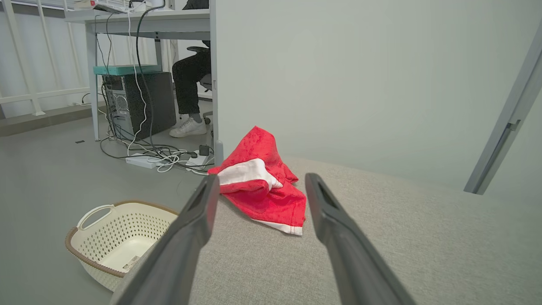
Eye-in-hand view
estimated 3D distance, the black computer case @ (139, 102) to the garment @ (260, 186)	151.8 cm
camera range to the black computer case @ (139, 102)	147.2 cm
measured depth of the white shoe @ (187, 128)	165.5 cm
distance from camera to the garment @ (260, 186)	30.2 cm
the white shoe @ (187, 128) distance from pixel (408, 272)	165.0 cm
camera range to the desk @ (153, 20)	95.3 cm
